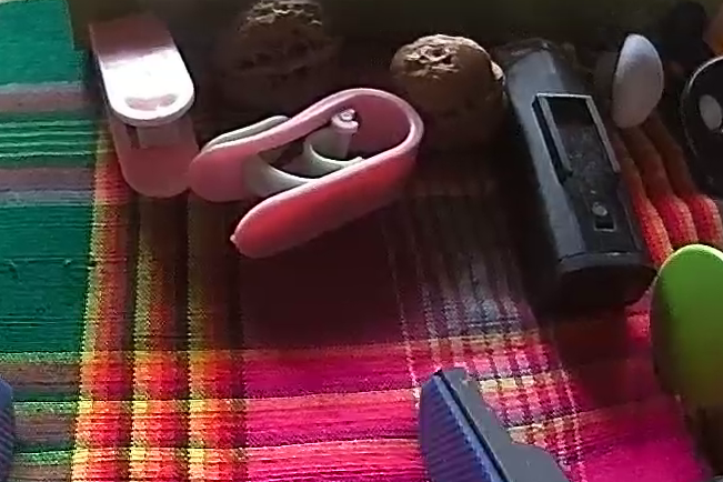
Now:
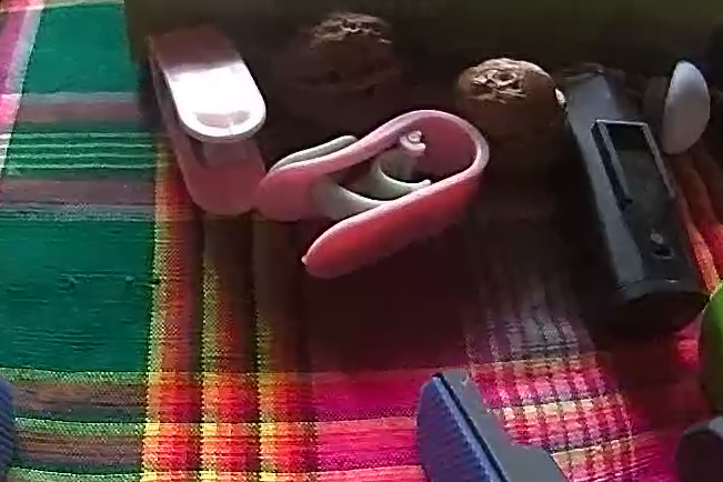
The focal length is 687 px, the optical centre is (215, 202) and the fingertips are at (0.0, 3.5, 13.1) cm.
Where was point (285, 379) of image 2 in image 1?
[216, 356]
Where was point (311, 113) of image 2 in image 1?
[245, 96]
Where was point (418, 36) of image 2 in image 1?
[361, 17]
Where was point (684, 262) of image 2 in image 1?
[629, 235]
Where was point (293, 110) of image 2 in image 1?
[228, 93]
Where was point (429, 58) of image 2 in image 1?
[370, 39]
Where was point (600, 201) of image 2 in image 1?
[540, 175]
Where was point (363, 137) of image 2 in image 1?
[294, 116]
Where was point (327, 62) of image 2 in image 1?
[257, 44]
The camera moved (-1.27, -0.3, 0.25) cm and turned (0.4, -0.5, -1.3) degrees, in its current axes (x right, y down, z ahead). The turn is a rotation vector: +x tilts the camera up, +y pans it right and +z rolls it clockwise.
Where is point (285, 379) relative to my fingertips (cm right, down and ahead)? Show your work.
In image 1: (216, 356)
Lens distortion: small
Corrected for the turn = (216, 356) rotated by (-0.4, 0.5, 1.3) degrees = (218, 361)
Parallax in x = 218 - 285 = -67 px
Pixels from centre = 218 - 215 = 3 px
Depth = (focal length * move right - pixels from centre * move ahead) / parallax = (687 * (-1.27) - 3 * 0.25) / (-67) = (-872.49 - 0.75) / (-67) = -873.24 / (-67) = 13.0 cm
Right of the camera = (x - centre x) * depth / focal length = (285 - 215) * 13.0 / 687 = 1.3 cm
Down from the camera = (y - centre y) * depth / focal length = (379 - 202) * 13.0 / 687 = 3.3 cm
Offset = (right, down, depth) - fingertips = (1.3, 3.3, 13.0) - (0.0, 3.5, 13.1) = (1.3, -0.2, -0.1) cm
Would the fingertips close on that exact spot? yes
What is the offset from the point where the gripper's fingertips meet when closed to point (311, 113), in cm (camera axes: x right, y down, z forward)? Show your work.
In image 1: (245, 96)
Lens distortion: small
Corrected for the turn = (245, 96) rotated by (-0.4, 0.5, 1.3) degrees = (253, 102)
Parallax in x = 253 - 311 = -58 px
Pixels from centre = 253 - 215 = 38 px
Depth = (focal length * move right - pixels from centre * move ahead) / parallax = (687 * (-1.27) - 38 * 0.25) / (-58) = (-872.49 - 9.5) / (-58) = -881.99 / (-58) = 15.2 cm
Right of the camera = (x - centre x) * depth / focal length = (311 - 215) * 15.2 / 687 = 2.1 cm
Down from the camera = (y - centre y) * depth / focal length = (113 - 202) * 15.2 / 687 = -2.0 cm
Offset = (right, down, depth) - fingertips = (2.1, -2.0, 15.2) - (0.0, 3.5, 13.1) = (2.1, -5.5, 2.1) cm
Would the fingertips close on that exact spot? no
